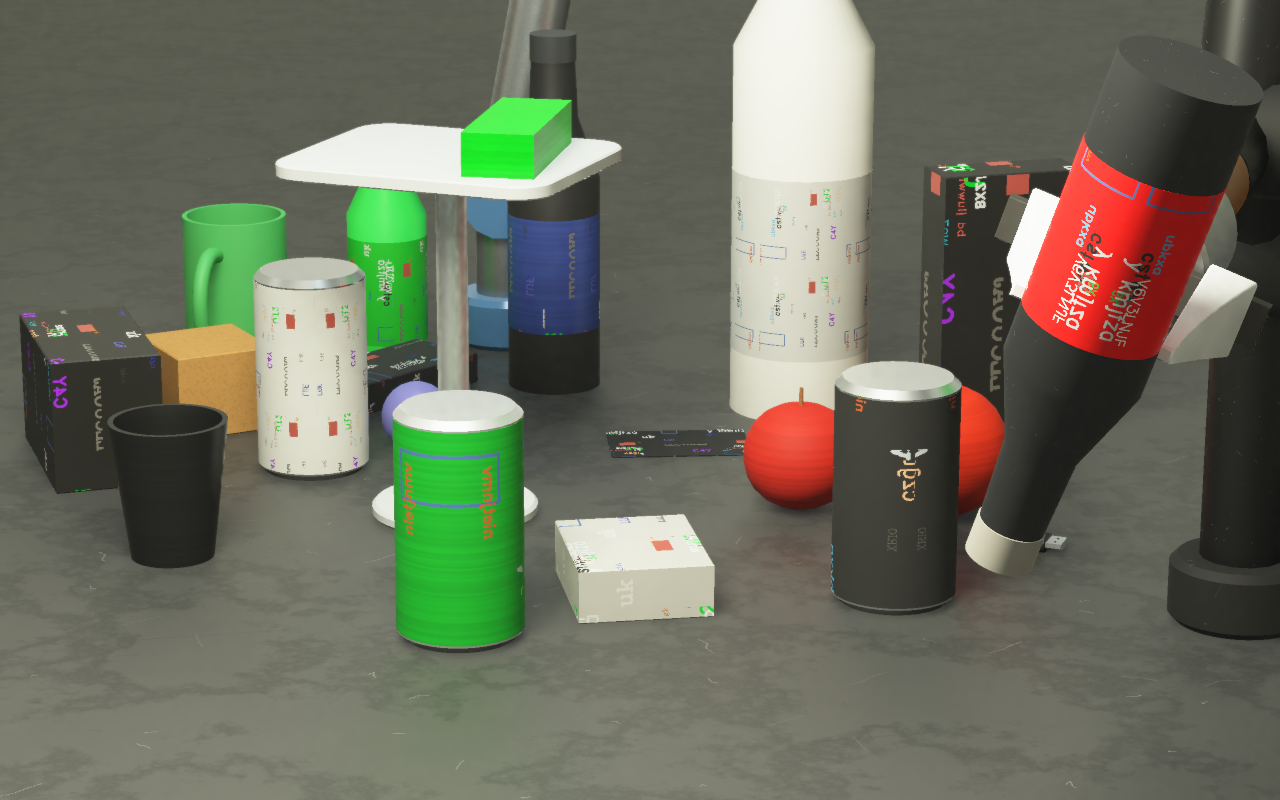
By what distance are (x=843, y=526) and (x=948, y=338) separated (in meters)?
0.287

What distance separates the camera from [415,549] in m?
1.631

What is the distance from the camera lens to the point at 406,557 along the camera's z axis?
1.638 meters

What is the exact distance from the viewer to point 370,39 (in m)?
3.428

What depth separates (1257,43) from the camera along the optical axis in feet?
5.071

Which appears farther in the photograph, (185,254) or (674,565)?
(185,254)

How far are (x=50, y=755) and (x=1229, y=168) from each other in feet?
2.012

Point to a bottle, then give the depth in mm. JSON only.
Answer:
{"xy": [555, 255], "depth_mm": 2079}

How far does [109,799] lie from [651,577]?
1.124ft

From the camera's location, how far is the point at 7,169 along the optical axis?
2.782 meters

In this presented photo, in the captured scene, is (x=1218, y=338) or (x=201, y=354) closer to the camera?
(x=1218, y=338)

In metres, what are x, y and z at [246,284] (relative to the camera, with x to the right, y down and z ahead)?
(-0.257, -0.075, 2.124)

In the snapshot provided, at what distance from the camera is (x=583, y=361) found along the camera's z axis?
2.106 m

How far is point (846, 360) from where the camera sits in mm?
2041

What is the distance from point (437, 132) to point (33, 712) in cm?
46.4

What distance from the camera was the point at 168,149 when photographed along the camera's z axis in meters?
2.866

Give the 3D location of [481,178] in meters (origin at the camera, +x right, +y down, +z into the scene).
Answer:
(-0.085, -0.119, 1.744)

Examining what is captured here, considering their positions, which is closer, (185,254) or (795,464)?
(795,464)
